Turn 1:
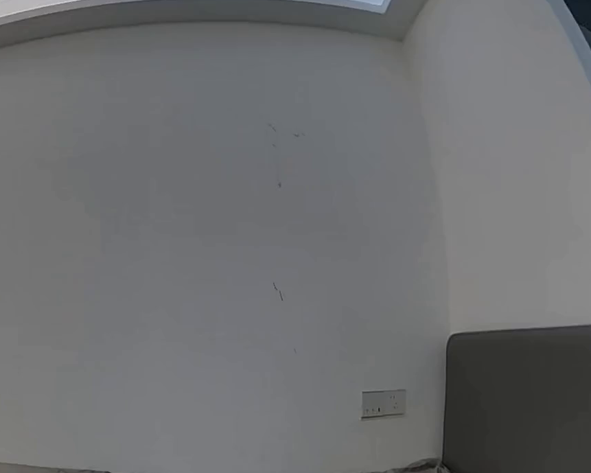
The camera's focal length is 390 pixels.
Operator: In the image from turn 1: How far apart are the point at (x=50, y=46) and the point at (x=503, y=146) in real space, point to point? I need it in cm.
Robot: 182
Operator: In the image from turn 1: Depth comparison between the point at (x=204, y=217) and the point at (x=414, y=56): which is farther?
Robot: point at (x=414, y=56)
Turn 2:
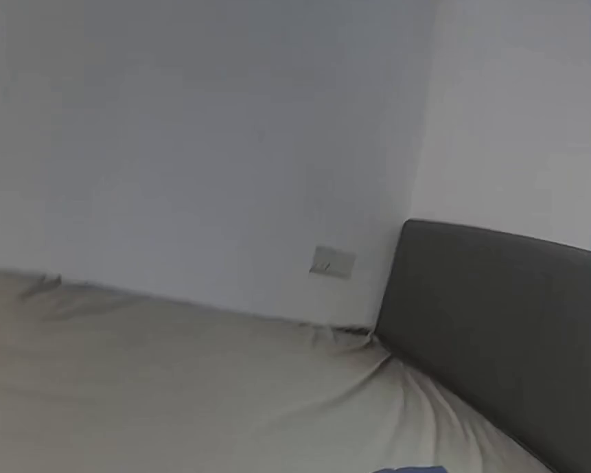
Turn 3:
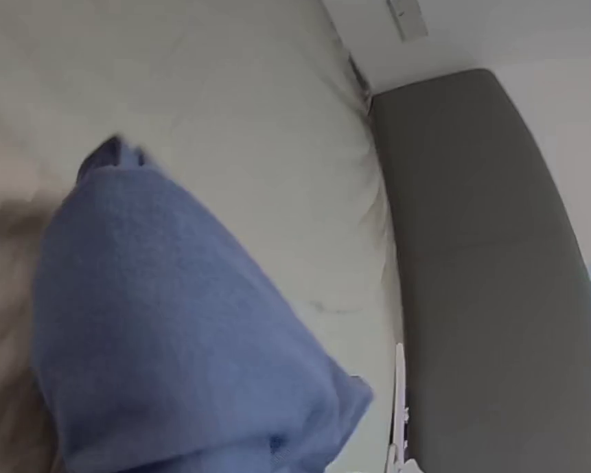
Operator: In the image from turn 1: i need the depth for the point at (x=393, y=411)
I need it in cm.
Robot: 131
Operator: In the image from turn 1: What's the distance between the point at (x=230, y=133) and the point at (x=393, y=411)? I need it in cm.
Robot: 118
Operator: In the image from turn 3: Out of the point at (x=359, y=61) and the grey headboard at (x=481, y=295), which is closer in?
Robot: grey headboard at (x=481, y=295)
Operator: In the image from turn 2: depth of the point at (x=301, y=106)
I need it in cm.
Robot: 143
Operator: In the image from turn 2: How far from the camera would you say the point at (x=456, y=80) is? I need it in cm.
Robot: 147
